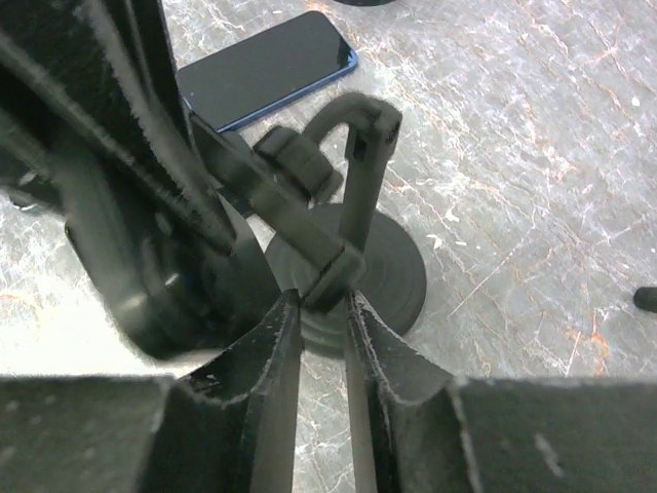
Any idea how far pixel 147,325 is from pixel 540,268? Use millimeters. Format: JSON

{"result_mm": 316}

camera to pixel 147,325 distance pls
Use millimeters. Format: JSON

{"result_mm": 72}

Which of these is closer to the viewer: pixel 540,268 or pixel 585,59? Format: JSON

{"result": "pixel 540,268"}

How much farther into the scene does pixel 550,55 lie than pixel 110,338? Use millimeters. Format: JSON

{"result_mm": 93}

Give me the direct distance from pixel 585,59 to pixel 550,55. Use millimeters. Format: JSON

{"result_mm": 31}

